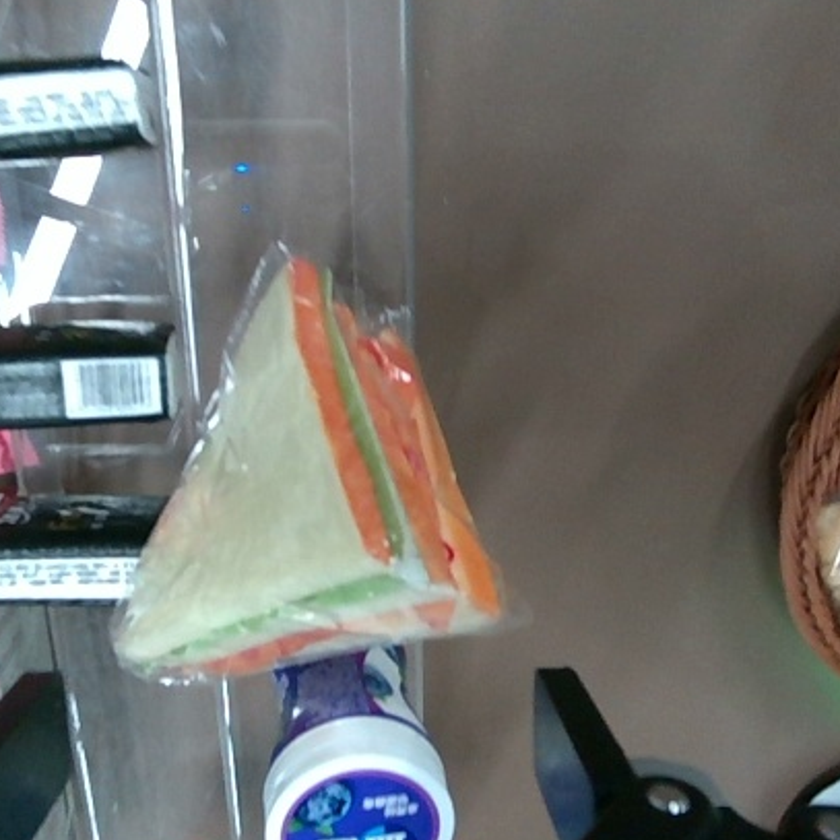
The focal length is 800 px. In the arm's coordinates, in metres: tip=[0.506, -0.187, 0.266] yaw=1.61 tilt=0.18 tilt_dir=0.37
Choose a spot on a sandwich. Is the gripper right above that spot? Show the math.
Sandwich: at (310, 508)
Going straight down, the gripper lands at: (308, 585)
Offset right in the picture ≈ 0.002 m
Offset up in the picture ≈ 0.017 m
Picture right, in the arm's axes = (cos(yaw), sin(yaw)) = (cos(1.61), sin(1.61)) = (-0.039, 0.999)
Picture up, in the arm's axes = (-sin(yaw), cos(yaw)) = (-0.999, -0.039)
Move = offset right * picture right + offset up * picture up = 0.002 * (-0.039, 0.999) + 0.017 * (-0.999, -0.039) = (-0.017, 0.001) m
Target = tip + move = (0.506, -0.187) + (-0.017, 0.001) = (0.489, -0.186) m
Distance to move = sqrt((-0.017)^2 + 0.001^2) = 0.017 m
Lined up (within 0.02 m)? 0.017 < 0.02, so yes
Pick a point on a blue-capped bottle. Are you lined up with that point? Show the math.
Blue-capped bottle: at (353, 793)
Going straight down, the gripper lands at: (308, 585)
Offset right in the picture ≈ 0.010 m
Offset up in the picture ≈ -0.072 m
Picture right, in the arm's axes = (cos(yaw), sin(yaw)) = (cos(1.61), sin(1.61)) = (-0.039, 0.999)
Picture up, in the arm's axes = (-sin(yaw), cos(yaw)) = (-0.999, -0.039)
Move = offset right * picture right + offset up * picture up = 0.010 * (-0.039, 0.999) + (-0.072) * (-0.999, -0.039) = (0.072, 0.013) m
Target = tip + move = (0.506, -0.187) + (0.072, 0.013) = (0.578, -0.174) m
Distance to move = sqrt(0.072^2 + 0.013^2) = 0.073 m
Lined up (within 0.02 m)? 0.073 >= 0.02, so no
